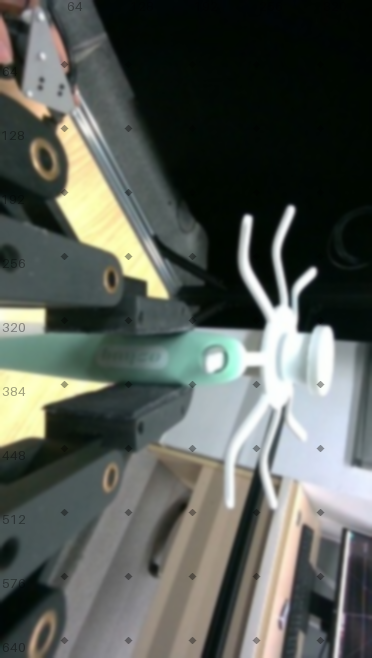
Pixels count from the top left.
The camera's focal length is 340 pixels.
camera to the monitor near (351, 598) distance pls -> 4.1 feet
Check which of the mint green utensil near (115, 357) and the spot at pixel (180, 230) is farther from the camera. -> the spot at pixel (180, 230)
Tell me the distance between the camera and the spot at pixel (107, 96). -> 4.4 feet
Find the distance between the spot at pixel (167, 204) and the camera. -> 5.6 feet
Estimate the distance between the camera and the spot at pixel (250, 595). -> 3.6 feet
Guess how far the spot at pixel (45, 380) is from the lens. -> 1.7 feet
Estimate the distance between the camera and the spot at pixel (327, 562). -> 5.3 feet
